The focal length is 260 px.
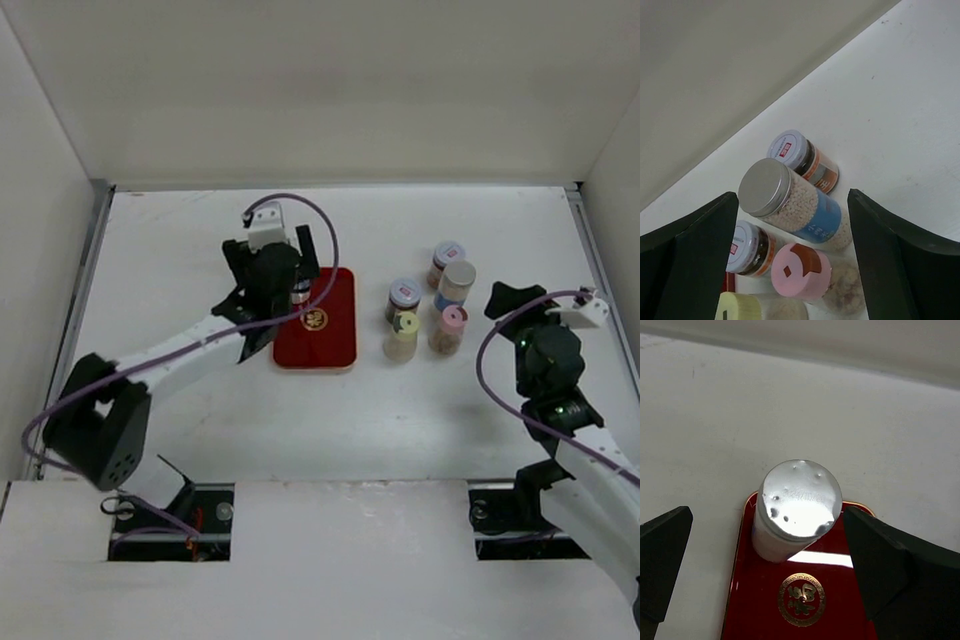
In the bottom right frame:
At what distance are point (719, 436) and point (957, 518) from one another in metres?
0.350

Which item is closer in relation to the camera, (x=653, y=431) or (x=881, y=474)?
(x=653, y=431)

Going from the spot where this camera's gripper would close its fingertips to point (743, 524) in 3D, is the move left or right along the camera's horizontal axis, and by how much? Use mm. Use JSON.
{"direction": "left", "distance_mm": 47}

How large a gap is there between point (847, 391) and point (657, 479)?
12.55 inches

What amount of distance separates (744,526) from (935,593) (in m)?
0.252

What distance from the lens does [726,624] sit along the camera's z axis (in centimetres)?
25.6

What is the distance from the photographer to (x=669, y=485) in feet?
1.014

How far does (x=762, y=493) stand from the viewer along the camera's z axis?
17.4cm

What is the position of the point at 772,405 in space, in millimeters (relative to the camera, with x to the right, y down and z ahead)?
(-42, -112, 390)

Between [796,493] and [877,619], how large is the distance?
92mm

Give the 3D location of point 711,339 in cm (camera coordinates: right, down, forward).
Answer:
(-14.9, -23.5, 42.2)

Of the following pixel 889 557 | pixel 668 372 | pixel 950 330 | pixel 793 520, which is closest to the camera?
pixel 889 557

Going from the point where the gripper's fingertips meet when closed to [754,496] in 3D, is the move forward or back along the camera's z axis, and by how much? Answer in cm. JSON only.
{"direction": "forward", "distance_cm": 16.0}

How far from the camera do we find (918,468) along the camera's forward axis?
39.9 cm

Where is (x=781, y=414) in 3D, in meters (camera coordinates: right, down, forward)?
(-0.029, -0.098, 0.387)

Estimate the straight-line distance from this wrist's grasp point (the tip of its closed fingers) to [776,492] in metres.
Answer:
0.028

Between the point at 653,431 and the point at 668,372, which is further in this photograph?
the point at 668,372

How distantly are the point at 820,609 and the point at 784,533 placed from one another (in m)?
0.169

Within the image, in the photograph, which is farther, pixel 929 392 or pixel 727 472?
pixel 929 392

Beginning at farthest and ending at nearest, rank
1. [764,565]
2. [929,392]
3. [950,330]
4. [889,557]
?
[929,392] > [950,330] > [764,565] > [889,557]

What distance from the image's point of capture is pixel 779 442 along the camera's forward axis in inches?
14.46

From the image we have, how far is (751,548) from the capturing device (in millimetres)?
295

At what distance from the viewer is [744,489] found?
12.94 inches

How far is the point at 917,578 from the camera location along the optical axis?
75mm

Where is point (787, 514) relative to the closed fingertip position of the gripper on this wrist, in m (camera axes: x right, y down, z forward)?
(0.011, 0.004, 0.022)

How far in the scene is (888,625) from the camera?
9.3 centimetres

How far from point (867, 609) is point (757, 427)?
300 millimetres
